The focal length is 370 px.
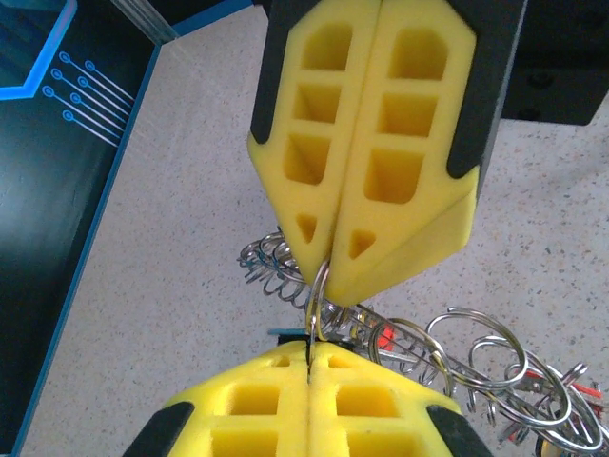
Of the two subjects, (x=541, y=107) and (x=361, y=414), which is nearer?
(x=361, y=414)

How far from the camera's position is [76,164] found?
0.617 meters

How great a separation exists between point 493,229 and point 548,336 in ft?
0.299

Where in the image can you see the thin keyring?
[318,290]

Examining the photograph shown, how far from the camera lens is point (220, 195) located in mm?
487

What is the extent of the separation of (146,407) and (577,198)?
0.466 meters

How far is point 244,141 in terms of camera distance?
50.6 cm

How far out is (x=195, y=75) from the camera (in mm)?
637

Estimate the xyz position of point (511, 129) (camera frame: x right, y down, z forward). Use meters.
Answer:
(0.190, -0.090, 0.336)

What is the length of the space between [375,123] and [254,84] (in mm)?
519

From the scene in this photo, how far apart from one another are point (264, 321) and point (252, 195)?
0.158m

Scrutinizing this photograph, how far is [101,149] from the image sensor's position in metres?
0.658

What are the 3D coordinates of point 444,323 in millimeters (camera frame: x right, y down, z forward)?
(114, 77, 300)

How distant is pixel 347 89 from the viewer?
7.5 centimetres

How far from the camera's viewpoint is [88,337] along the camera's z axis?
500mm

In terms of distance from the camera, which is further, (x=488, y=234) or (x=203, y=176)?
(x=203, y=176)

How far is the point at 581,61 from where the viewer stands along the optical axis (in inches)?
3.75

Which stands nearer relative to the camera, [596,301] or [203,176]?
[596,301]
